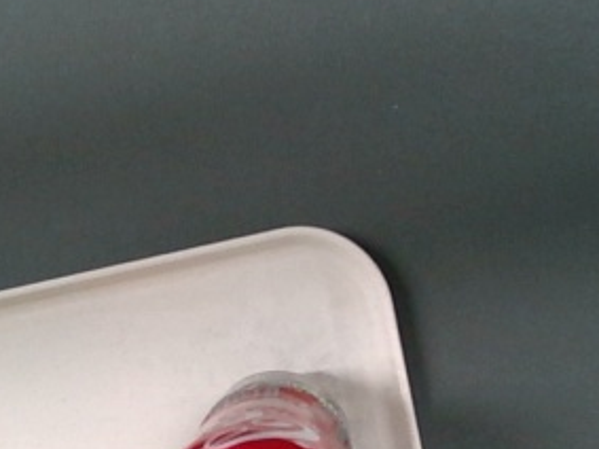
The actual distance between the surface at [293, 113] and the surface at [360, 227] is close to 52 mm.
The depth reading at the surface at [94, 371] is 314 mm.
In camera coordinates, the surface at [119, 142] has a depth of 326 mm.
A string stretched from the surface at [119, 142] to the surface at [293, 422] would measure 167 mm.
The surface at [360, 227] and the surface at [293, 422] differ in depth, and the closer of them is the surface at [293, 422].
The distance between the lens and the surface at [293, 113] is 319 mm.
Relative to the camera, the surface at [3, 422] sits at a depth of 315 mm.
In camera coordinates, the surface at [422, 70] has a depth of 316 mm.
